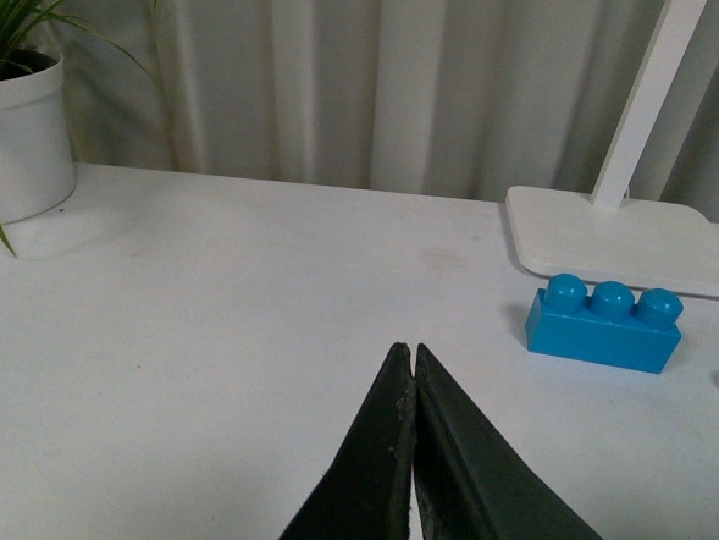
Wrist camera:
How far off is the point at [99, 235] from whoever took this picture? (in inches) 19.2
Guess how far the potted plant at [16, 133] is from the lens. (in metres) 0.451
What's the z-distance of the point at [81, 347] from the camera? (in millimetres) 360
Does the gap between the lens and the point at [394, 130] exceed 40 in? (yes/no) No.
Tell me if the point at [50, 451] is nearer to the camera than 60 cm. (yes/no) Yes.
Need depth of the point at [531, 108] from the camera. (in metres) 0.592
